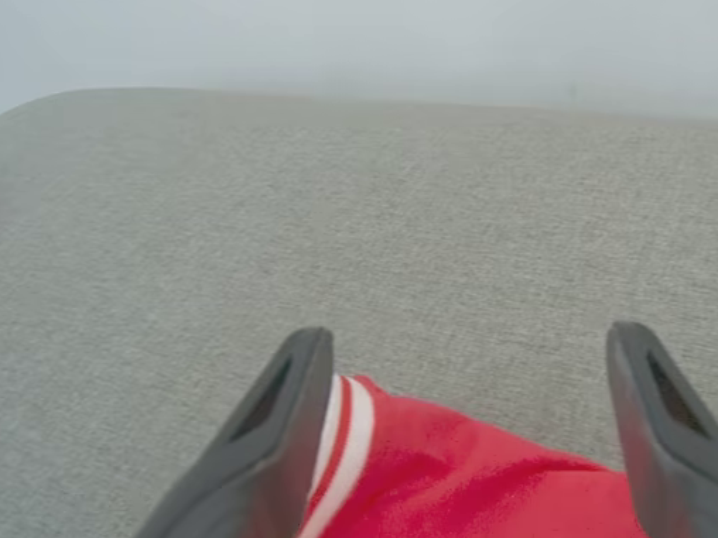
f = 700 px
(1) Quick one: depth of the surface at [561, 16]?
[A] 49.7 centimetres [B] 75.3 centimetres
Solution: [A]
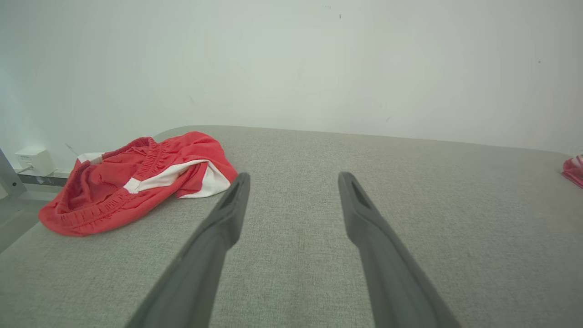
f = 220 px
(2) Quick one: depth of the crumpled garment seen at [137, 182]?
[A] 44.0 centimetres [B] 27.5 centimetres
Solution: [B]
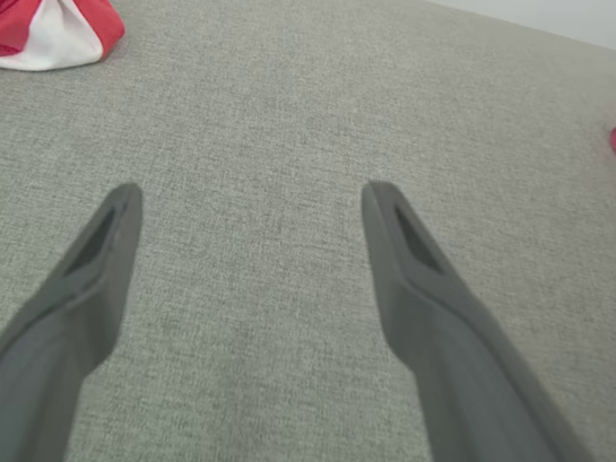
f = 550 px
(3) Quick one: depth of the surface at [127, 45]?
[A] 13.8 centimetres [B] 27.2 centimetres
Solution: [B]
